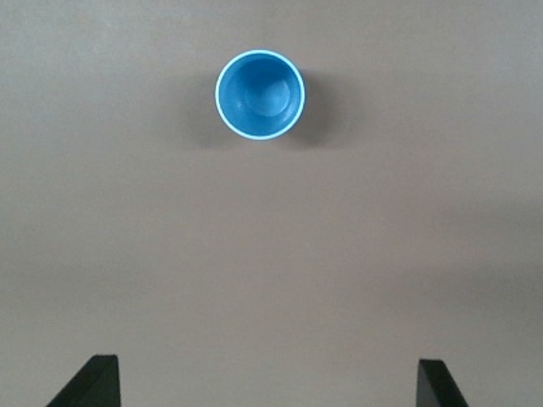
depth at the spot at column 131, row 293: 62 cm
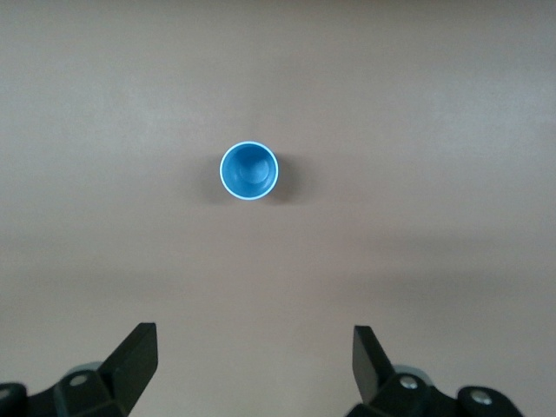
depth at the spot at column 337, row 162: 55 cm
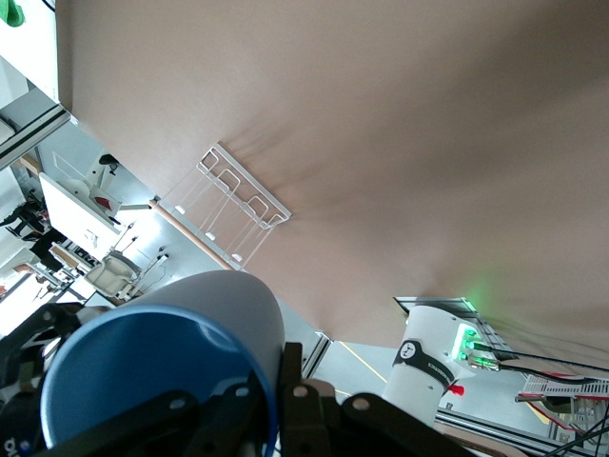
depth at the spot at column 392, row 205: 64 cm
